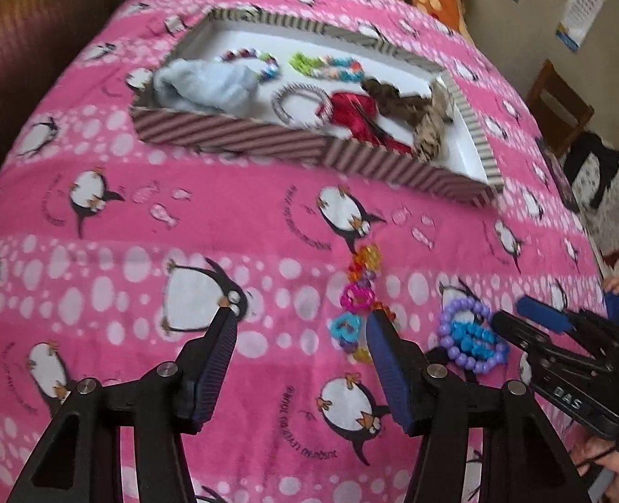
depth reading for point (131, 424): 6.1cm
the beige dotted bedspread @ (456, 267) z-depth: Not visible
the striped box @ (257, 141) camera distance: 19.2cm
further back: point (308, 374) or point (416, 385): Point (308, 374)
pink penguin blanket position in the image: (117, 241)
